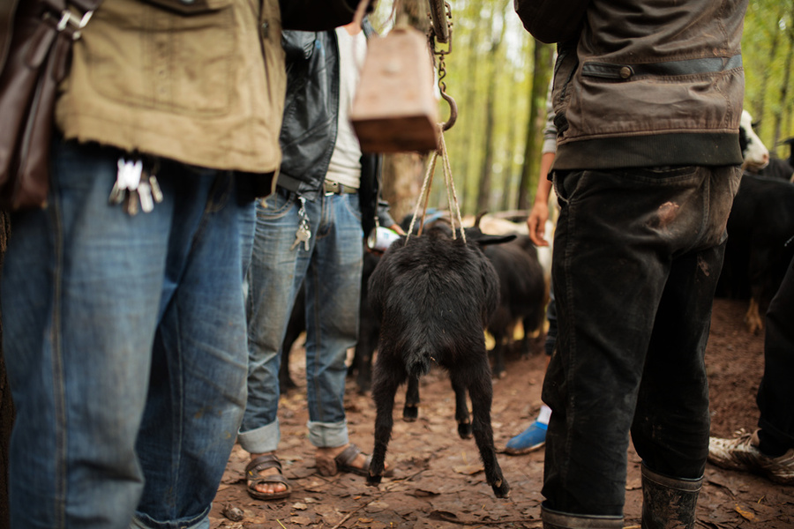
Query: Order the black goat @ (438, 331) and the worn dark trousers @ (632, 328) by distance to the camera: which is closest?
Result: the worn dark trousers
Query: how far the black leather jacket @ (319, 123) from the bunch of keys @ (135, 187)
A rough figure will do. Spell it out.
Result: ninety-five centimetres
Query: How wide is the bunch of keys @ (135, 187), so I know how far to open the claw? A rough figure will do. Spell it out.
Result: nine centimetres
Query: What's the camera depth reading for the brown leather sandal @ (267, 479)? A rough figure will do. Spell it out.
Result: one hundred ninety-seven centimetres
Query: Determine whether the brown leather sandal @ (267, 479) is wider than 20 centimetres. Reply YES or NO.
Result: NO
Query: What's the black goat @ (438, 331)'s width? A rough figure will do. Spell it out.
Result: twenty-eight centimetres
